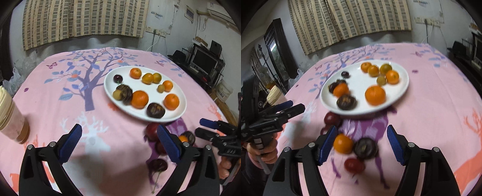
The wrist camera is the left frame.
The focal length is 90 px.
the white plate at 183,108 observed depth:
20.4 cm.
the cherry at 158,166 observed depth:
11.6 cm.
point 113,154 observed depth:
14.5 cm.
